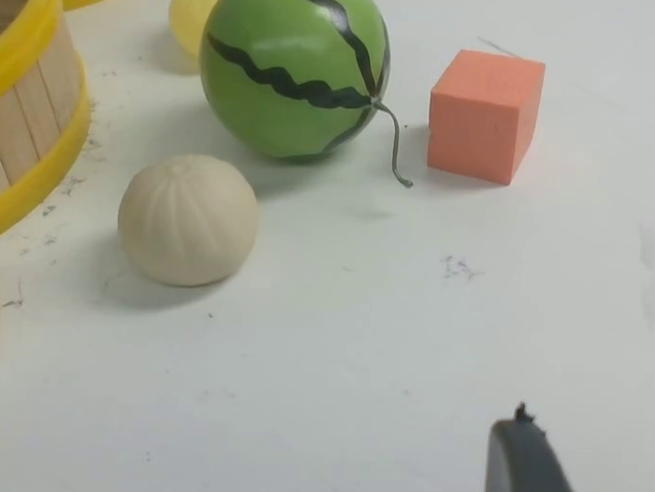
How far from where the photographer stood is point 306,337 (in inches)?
11.48

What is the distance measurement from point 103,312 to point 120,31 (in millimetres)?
215

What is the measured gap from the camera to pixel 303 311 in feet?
0.987

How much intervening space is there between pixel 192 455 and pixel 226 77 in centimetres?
14.5

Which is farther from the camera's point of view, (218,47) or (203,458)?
(218,47)

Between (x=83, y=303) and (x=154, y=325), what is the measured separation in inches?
1.20

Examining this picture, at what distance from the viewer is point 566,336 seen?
0.287m

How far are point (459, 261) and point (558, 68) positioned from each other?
14.1 cm

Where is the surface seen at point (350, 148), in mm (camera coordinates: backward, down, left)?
(-371, -41, -10)

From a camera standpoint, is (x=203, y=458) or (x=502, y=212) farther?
(x=502, y=212)

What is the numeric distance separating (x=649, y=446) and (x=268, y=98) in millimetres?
174

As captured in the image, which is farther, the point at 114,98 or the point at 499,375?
the point at 114,98

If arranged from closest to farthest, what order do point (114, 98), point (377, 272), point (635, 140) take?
point (377, 272), point (635, 140), point (114, 98)

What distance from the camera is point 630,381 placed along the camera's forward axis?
27.2cm

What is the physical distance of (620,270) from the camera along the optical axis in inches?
12.14

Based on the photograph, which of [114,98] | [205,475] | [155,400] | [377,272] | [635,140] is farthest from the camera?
[114,98]

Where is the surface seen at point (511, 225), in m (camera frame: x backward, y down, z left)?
(-0.329, -0.008, -0.068)

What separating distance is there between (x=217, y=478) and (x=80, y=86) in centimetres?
21.2

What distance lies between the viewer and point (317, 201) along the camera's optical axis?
346mm

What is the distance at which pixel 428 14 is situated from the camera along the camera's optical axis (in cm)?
45.8

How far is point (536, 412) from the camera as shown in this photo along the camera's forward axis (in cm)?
26.4

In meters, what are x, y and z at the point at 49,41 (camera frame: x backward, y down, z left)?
(-0.343, -0.081, 0.111)

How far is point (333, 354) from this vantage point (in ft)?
0.937
